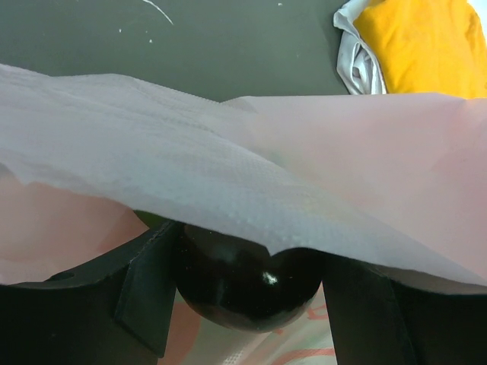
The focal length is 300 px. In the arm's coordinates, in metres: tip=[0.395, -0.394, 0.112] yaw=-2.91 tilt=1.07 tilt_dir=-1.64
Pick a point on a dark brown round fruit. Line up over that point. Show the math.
Dark brown round fruit: pixel (246, 289)
Where the gripper would land: (249, 221)
Offset right in the picture ≈ -0.018 m
Offset up in the picture ≈ -0.024 m
Picture right, in the arm's axes = (cos(yaw), sin(yaw)) = (cos(-2.91), sin(-2.91)) = (-0.973, -0.230)
Picture up, in the arm's axes = (-sin(yaw), cos(yaw)) = (0.230, -0.973)
Move = offset right × picture right + offset up × picture up = -0.018 × (-0.973, -0.230) + (-0.024) × (0.230, -0.973) = (0.012, 0.027) m
Goal = tip + move = (0.395, -0.394) + (0.012, 0.027) = (0.407, -0.367) m
Length of the move = √(0.012² + 0.027²) = 0.030 m
Lined up already (within 0.02 m)? 0.030 ≥ 0.02, so no
